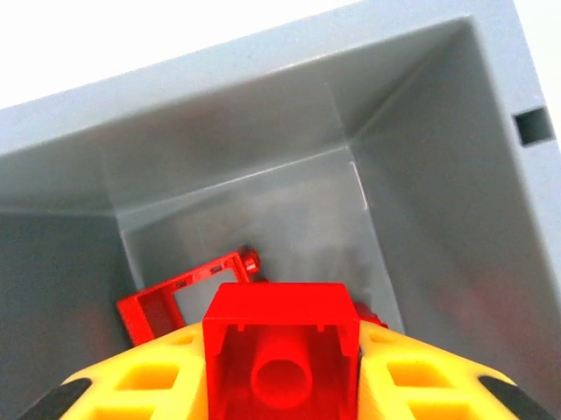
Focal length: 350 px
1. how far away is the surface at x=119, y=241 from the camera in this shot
The camera is 172 mm from the surface at x=119, y=241.
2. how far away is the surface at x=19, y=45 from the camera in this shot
The camera is 184 mm from the surface at x=19, y=45.
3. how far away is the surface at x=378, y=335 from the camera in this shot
The camera is 80 mm from the surface at x=378, y=335.
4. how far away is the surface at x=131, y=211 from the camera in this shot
The camera is 178 mm from the surface at x=131, y=211.
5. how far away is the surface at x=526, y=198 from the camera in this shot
The camera is 72 mm from the surface at x=526, y=198.
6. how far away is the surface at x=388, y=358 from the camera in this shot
The camera is 69 mm from the surface at x=388, y=358.
